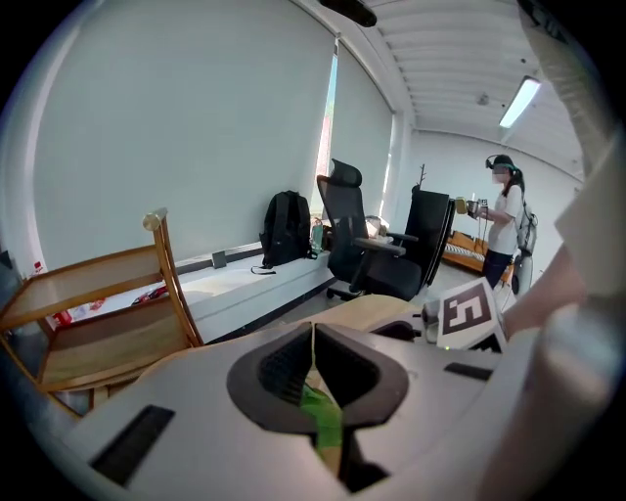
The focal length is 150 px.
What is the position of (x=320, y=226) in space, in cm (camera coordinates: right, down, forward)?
(6.0, -19.2, 117.6)

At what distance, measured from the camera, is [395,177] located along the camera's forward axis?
235.8 centimetres

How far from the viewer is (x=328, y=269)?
136.8cm

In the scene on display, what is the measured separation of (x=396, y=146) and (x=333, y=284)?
2.71 meters

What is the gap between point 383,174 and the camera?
91.53 inches

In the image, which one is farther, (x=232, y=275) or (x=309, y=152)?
(x=309, y=152)

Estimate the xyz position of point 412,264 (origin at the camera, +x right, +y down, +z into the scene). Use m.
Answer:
(0.742, 0.107, 0.981)

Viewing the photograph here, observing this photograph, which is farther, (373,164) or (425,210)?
(373,164)

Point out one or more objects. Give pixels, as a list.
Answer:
- person (504, 226)
- green leaf (322, 423)

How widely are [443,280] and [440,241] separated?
3.449ft

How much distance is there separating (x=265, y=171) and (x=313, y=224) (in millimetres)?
536

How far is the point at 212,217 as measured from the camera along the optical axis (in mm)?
728

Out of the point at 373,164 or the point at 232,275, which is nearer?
the point at 232,275

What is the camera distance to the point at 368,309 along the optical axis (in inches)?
22.19

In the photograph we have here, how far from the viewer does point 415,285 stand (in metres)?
0.76

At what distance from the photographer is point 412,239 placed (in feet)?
3.35

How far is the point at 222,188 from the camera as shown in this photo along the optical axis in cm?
71.9

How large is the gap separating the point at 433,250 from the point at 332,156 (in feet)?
4.50
